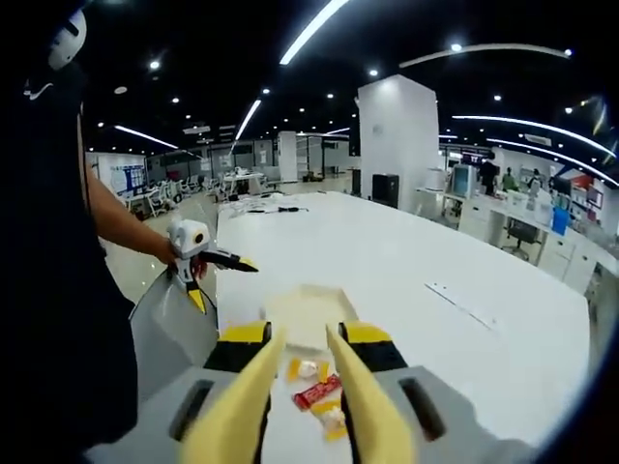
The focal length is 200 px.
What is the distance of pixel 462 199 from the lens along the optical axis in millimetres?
1852

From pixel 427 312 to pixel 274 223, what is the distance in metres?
0.907

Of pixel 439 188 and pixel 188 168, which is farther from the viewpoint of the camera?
pixel 188 168

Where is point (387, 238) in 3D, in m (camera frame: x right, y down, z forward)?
(0.372, 0.021, 0.888)

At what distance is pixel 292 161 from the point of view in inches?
227.94

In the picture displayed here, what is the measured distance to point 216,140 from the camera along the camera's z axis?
5.652 metres

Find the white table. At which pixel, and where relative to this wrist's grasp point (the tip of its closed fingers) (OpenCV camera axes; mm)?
(435, 308), offset (328, 142, 303)

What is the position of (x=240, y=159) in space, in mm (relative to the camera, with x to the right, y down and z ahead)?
(-2082, -2355, 5873)

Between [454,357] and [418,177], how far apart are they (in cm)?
310.9

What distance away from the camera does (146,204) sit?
14.472ft

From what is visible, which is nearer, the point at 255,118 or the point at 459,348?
the point at 459,348

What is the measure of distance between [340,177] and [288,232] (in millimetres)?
4974

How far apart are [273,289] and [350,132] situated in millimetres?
3973

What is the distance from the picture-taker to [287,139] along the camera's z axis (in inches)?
217.76

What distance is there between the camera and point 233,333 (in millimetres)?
86

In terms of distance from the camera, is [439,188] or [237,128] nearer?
[439,188]

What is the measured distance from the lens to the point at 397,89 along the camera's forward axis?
2.296 meters

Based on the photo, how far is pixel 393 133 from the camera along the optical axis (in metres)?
2.669
